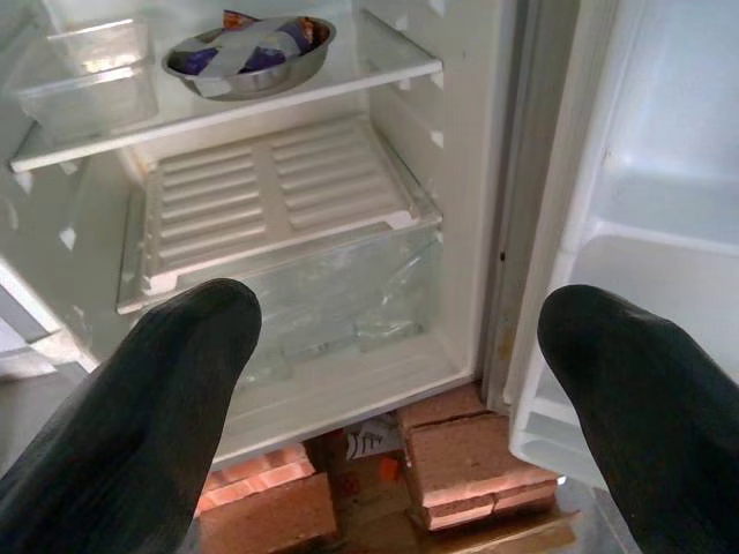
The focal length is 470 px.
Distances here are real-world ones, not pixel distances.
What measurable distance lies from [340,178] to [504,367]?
30.5 cm

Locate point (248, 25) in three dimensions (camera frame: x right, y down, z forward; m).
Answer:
(-0.124, -0.254, 0.473)

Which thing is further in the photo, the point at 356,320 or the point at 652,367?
the point at 356,320

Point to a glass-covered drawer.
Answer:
(323, 290)

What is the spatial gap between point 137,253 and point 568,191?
0.489 meters

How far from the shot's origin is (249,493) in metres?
0.752

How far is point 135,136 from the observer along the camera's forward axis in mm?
406

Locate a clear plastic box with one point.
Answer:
(87, 75)

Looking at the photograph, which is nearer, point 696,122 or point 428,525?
point 696,122

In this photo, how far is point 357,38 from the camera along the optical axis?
1.940 ft

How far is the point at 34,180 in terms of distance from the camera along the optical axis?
41.8 cm

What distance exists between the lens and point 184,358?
68 mm

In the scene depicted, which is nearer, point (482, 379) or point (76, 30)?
point (76, 30)

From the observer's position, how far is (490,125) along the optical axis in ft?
1.290

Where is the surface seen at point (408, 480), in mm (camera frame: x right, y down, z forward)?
(60, 331, 768)

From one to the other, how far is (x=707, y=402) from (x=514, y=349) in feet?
1.444

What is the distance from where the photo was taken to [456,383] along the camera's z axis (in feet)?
2.286

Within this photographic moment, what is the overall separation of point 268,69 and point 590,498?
2.603ft

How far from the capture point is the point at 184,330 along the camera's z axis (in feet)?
0.234
